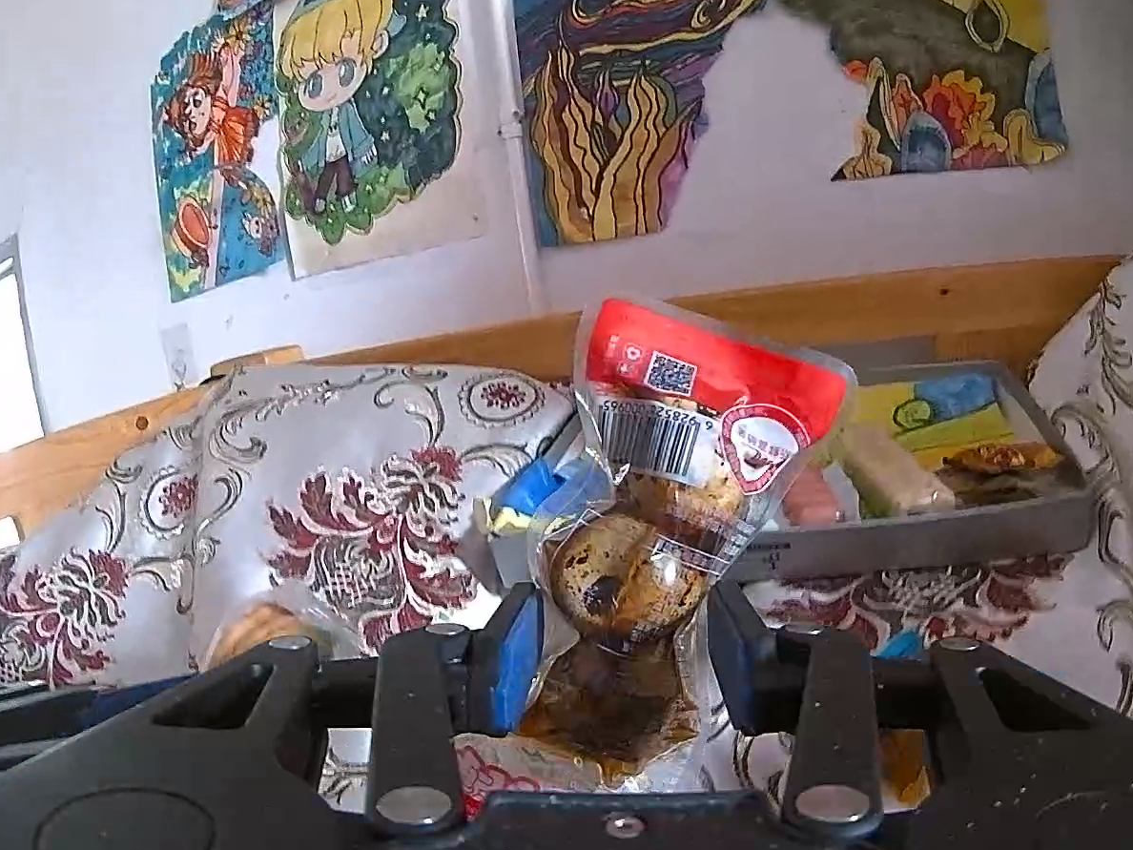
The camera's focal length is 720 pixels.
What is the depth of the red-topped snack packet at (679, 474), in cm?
14.4
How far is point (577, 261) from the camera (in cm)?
69.0
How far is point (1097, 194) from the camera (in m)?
0.548
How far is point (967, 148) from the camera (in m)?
0.575
